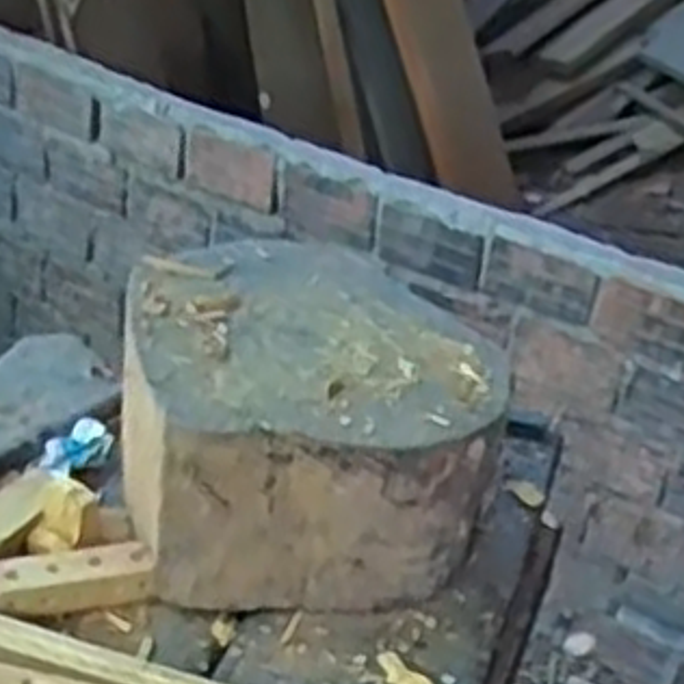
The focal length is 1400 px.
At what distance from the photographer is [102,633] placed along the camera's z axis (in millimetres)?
1320

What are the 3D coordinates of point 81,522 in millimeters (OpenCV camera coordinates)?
(-257, 178, 1365)

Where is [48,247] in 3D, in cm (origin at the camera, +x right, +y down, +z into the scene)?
(-55.4, -17.7, 265.1)

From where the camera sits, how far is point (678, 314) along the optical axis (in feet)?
6.375

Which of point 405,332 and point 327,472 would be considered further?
point 405,332

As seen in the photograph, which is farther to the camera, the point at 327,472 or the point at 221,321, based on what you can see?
the point at 221,321

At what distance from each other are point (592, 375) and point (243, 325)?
794mm

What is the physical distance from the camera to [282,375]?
1.327m

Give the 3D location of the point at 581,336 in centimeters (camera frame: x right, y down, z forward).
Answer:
(34.5, -0.7, 203.9)

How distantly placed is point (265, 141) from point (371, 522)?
110.4cm

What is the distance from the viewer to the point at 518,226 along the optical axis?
205.3 centimetres

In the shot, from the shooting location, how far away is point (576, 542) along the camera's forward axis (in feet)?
7.104

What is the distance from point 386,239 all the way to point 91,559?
0.970 meters

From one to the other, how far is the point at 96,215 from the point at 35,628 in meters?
1.363

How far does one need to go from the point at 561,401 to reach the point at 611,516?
7.62 inches

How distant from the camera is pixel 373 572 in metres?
1.321

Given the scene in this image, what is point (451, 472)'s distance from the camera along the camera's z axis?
130.2 cm

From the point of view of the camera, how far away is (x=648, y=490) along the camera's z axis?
2.073 m

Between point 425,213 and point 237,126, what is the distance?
13.70 inches

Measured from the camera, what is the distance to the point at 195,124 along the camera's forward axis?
231.5cm
